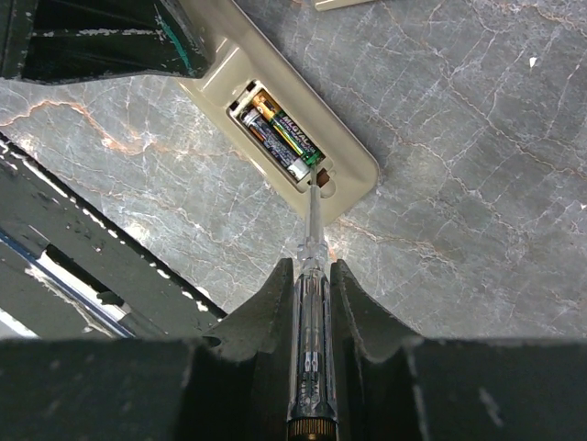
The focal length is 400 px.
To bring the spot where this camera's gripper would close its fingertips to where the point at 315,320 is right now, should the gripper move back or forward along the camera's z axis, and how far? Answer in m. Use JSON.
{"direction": "back", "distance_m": 0.038}

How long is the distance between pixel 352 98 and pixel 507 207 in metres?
0.100

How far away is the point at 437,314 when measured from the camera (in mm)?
233

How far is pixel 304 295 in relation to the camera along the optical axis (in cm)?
12.2

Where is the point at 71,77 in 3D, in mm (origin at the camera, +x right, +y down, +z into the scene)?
(-83, -53, 153)

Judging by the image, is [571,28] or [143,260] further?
[143,260]

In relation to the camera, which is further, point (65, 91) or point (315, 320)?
point (65, 91)

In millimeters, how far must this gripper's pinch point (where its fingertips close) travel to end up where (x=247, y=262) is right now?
106

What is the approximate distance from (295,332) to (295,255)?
0.134 metres

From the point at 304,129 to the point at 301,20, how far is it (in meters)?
0.055

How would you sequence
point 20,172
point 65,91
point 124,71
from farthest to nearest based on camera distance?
point 20,172 → point 65,91 → point 124,71

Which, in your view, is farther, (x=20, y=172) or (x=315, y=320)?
(x=20, y=172)

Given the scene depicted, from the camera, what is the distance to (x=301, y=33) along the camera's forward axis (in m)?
0.199

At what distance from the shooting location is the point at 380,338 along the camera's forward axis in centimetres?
7.6

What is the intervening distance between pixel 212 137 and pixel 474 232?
0.156 m

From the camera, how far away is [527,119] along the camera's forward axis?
0.189 meters

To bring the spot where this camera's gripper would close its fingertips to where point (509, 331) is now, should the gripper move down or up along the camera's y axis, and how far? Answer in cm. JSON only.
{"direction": "down", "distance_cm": 4.8}

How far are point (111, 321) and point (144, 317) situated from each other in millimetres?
26

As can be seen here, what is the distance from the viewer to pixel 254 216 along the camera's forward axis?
238 mm

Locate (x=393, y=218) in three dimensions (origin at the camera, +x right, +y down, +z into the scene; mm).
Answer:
(57, -1, 220)

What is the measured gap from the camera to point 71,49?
0.481 ft

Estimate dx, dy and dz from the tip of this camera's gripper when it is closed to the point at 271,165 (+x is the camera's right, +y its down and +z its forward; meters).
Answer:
(-0.018, -0.045, 0.056)

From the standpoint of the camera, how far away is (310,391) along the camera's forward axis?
0.089 metres

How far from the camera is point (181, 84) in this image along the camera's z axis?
203mm

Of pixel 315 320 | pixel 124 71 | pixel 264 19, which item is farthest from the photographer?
pixel 264 19

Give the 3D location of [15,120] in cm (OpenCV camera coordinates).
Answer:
(-17.0, -6.1, 25.2)
